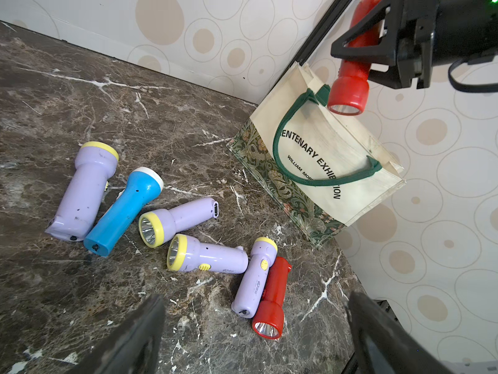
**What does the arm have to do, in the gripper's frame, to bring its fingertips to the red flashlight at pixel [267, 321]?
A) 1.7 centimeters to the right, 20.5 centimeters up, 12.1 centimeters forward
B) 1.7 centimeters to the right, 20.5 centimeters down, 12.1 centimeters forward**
B

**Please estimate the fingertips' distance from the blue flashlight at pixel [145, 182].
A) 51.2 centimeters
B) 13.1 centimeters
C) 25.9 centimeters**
C

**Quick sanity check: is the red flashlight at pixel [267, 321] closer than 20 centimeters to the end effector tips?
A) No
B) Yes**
A

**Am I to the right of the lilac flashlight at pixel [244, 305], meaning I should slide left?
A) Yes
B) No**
A

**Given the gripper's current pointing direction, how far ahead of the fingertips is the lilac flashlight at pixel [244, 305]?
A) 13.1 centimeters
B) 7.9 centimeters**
A

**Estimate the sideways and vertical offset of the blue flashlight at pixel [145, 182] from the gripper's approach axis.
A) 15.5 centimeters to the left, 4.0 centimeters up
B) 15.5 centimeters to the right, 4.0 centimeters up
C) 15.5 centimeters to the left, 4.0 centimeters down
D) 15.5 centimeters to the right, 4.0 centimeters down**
C

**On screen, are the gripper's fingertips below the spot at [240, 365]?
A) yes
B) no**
B

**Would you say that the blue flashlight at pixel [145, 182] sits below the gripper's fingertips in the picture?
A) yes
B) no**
B

